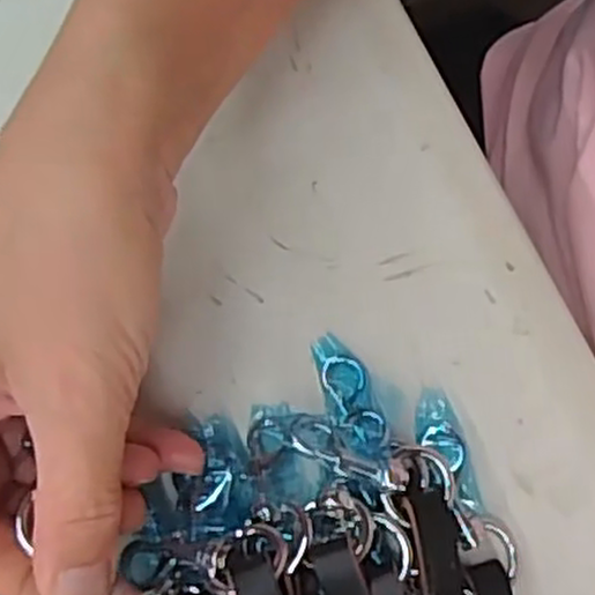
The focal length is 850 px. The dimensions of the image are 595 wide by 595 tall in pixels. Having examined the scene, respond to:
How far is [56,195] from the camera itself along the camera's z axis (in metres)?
0.19

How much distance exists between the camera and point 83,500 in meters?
0.20

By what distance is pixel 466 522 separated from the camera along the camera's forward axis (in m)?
0.25

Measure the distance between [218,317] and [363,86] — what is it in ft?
0.32

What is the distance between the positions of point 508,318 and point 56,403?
0.15m

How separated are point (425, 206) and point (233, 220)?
0.212 ft

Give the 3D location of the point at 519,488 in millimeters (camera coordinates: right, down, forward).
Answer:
(69, 59, 264)

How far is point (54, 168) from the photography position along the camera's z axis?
0.19 m

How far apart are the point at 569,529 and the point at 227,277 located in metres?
0.13

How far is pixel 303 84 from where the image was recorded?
29.5 centimetres

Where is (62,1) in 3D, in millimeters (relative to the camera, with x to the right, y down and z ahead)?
(-85, -107, 303)

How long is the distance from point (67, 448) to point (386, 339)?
114 millimetres

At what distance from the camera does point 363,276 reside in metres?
0.28

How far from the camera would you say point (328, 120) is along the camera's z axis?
0.959ft

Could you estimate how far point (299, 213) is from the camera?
0.28 metres

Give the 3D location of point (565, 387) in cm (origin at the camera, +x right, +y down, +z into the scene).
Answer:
(8.6, 2.9, 27.1)

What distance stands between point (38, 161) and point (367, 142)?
0.13m

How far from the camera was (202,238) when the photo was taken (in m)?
0.28
